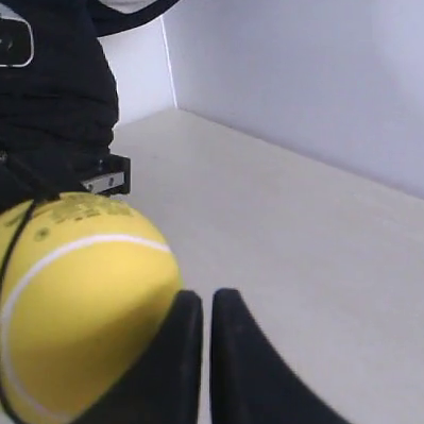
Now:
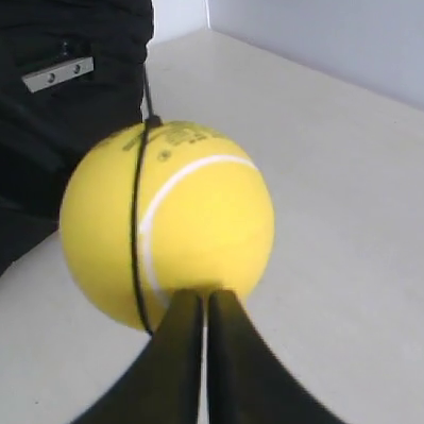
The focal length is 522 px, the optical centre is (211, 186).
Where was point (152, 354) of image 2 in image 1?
on the gripper
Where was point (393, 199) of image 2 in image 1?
[353, 266]
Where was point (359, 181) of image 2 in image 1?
[320, 250]
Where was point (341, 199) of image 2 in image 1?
[304, 268]
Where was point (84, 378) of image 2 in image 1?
out of view
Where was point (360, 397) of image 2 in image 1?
out of view
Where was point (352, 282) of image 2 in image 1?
[316, 352]
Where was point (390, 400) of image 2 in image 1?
out of view
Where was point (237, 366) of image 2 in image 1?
on the gripper
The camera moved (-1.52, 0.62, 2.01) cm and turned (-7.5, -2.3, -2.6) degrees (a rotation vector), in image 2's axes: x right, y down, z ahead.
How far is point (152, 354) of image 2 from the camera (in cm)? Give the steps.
Match in image 1: it moves with the camera, so can't triangulate
Estimated depth ≈ 8.7 cm
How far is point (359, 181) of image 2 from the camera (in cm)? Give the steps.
Match in image 1: (320, 250)
Lens distortion: small
With the camera's turn undone = (320, 250) rotated by (7.5, 2.3, 2.6) degrees = (340, 187)
Shift in x = 340 - 359 = -19 px
Pixels from centre = 340 - 211 = 129 px
Depth = (focal length × move right - pixels from centre × move ahead) / shift = (522 × (-1.52) - 129 × 2.01) / (-19) = (-793.44 - 259.29) / (-19) = -1052.73 / (-19) = 55.4 cm
